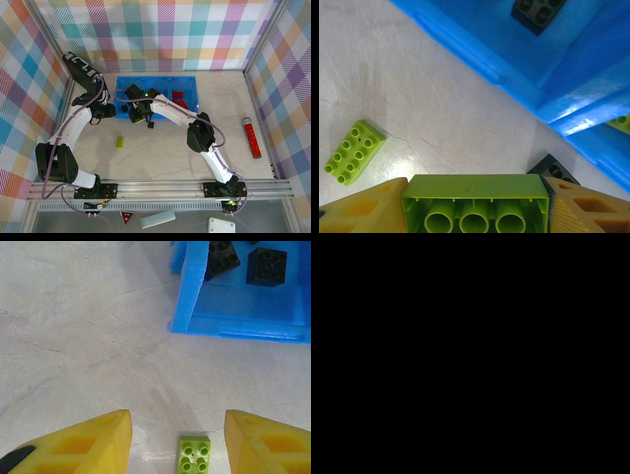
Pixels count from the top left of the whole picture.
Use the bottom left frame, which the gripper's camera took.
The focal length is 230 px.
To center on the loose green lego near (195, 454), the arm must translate right.
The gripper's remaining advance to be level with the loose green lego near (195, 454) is 8 centimeters.
